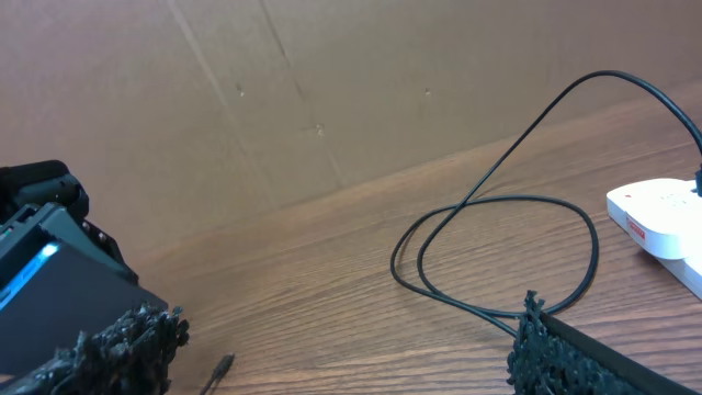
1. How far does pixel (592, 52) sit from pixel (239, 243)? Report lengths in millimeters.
The distance is about 634 mm.
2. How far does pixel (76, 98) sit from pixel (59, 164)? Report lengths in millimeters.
The distance is about 378 mm.
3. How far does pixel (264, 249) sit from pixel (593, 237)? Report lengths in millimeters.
The distance is about 440 mm.
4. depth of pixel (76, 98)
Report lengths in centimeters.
Estimated at 65.4 cm.
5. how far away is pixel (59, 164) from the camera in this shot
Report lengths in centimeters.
I'd estimate 37.0 cm.
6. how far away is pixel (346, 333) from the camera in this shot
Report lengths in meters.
I'd estimate 0.349 m.
